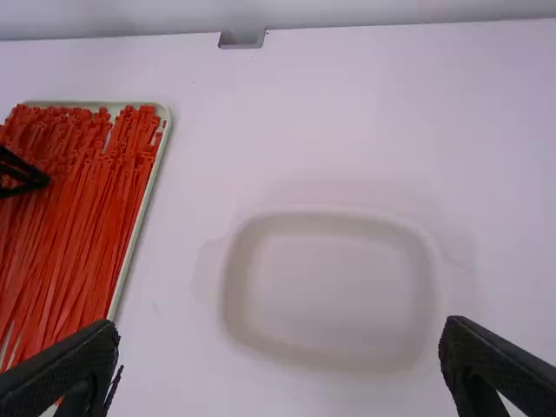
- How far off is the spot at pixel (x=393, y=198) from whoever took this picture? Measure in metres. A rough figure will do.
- Roughly 0.34 metres.
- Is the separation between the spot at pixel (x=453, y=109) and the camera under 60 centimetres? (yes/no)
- Yes.
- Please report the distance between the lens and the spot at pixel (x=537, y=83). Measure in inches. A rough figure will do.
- Roughly 14 inches.
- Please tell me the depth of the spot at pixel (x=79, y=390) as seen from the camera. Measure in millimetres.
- Roughly 82 millimetres.
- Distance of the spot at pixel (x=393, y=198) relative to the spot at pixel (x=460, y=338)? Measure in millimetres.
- Roughly 272 millimetres.
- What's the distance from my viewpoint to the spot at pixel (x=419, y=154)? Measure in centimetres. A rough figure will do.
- Roughly 35 centimetres.
